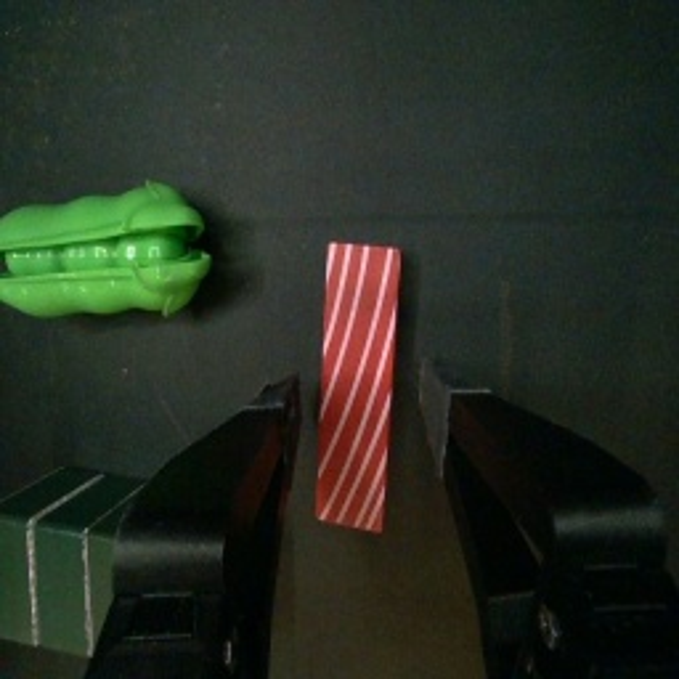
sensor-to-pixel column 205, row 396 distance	6.7 inches
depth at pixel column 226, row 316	6.5 inches
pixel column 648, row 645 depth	2.5 inches
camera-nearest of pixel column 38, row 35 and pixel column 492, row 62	pixel column 492, row 62
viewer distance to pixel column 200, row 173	6.4 inches
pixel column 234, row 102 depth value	6.2 inches
